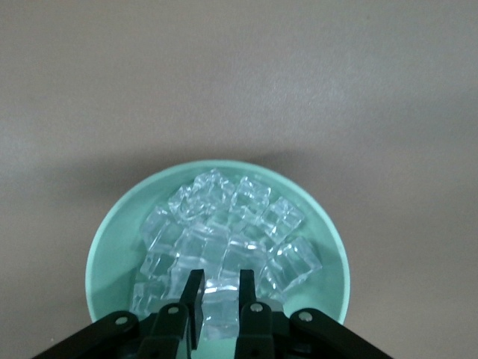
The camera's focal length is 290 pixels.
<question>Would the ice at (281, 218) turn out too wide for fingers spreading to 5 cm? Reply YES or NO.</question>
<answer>NO</answer>
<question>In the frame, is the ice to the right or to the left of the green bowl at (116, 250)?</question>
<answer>Right</answer>
